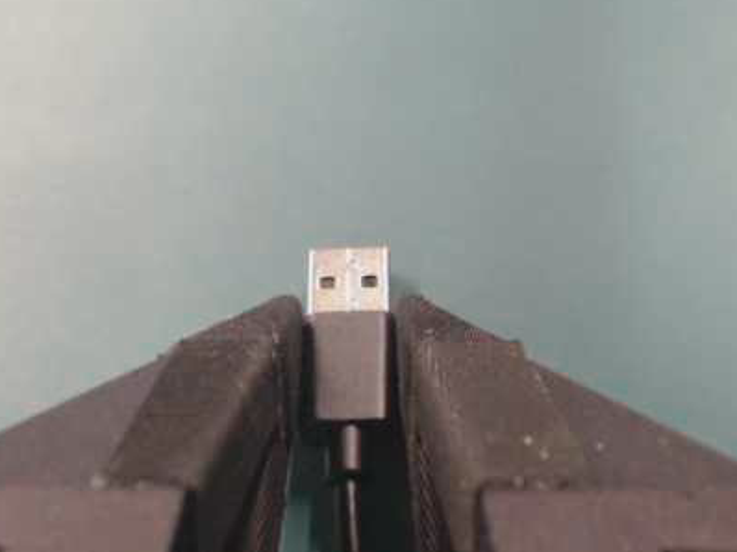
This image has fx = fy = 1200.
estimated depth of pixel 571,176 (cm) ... 18.3
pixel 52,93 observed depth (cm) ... 20.0
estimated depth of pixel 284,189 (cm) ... 18.5
